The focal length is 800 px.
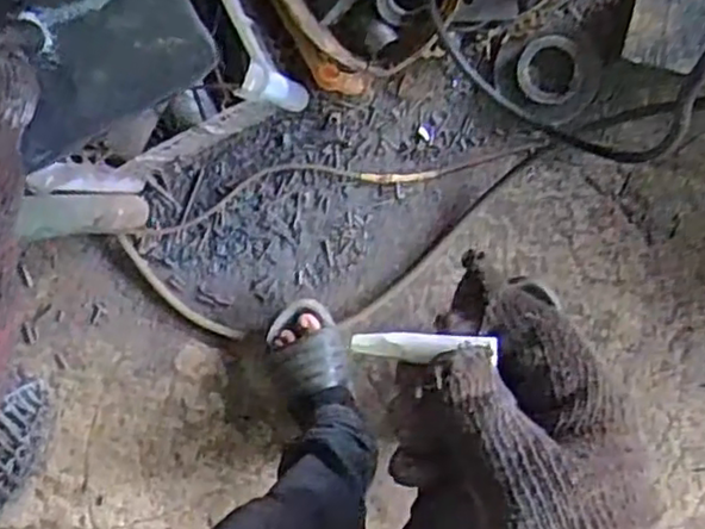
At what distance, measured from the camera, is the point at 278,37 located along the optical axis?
105.1 cm

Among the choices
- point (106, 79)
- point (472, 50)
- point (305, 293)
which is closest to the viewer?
point (106, 79)

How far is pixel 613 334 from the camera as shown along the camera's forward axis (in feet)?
3.590

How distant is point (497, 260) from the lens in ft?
3.568

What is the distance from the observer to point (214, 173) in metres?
1.123

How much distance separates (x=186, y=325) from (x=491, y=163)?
490 millimetres

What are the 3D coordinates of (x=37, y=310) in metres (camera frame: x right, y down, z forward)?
(-0.463, 0.067, 1.187)

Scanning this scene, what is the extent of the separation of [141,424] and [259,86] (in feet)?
1.914

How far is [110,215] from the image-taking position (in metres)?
1.008

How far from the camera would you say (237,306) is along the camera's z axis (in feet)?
3.767

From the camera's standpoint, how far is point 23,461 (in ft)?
3.779

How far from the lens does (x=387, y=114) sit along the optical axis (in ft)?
3.551

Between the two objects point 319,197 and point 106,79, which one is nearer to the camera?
point 106,79

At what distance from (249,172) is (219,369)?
0.950 feet

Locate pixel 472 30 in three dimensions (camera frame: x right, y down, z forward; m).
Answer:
(0.150, -0.293, 1.004)

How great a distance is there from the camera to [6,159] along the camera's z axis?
199 mm

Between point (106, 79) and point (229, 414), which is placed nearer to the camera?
point (106, 79)

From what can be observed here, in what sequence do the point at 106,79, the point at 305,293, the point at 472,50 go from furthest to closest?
1. the point at 305,293
2. the point at 472,50
3. the point at 106,79

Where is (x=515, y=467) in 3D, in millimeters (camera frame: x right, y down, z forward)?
(57, 71, 281)

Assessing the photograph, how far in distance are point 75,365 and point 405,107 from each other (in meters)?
0.612

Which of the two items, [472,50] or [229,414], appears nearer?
[472,50]

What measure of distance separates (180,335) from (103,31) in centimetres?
96.8

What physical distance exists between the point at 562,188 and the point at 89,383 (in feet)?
2.415
